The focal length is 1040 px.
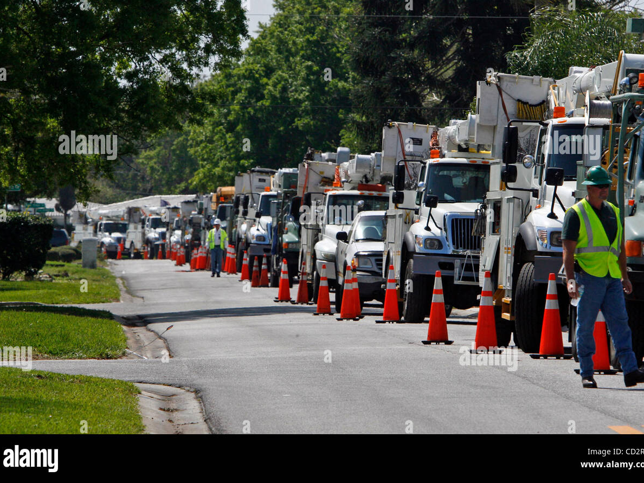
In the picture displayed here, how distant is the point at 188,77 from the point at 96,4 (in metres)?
3.92

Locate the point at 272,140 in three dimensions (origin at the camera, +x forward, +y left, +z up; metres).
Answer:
(57.27, 2.69, 5.53)

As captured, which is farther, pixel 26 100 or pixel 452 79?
pixel 452 79

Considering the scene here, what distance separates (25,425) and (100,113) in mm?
13586

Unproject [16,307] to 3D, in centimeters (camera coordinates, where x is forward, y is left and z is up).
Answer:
(1943, 567, -123)

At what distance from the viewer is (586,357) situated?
31.4 feet

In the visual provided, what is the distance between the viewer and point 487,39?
3746 cm

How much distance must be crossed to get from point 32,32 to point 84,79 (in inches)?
68.5

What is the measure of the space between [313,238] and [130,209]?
42730 millimetres

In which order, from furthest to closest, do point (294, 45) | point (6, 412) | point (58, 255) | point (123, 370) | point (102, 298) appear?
point (294, 45)
point (58, 255)
point (102, 298)
point (123, 370)
point (6, 412)

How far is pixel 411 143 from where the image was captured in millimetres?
21630

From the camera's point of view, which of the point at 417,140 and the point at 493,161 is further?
the point at 417,140

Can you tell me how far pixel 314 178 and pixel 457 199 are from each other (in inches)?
416

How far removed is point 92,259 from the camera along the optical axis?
41182 mm

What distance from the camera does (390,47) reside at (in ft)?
126

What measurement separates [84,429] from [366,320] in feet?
37.1

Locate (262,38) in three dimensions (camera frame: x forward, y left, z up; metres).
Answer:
(62.90, 3.61, 12.20)

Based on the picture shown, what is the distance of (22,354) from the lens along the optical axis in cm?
1349

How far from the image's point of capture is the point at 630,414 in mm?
8040

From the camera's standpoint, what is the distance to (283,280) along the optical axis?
23053 mm

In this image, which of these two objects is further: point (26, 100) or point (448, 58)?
point (448, 58)

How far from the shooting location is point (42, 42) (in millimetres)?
20535

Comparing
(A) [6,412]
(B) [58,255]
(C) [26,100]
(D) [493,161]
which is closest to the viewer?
(A) [6,412]
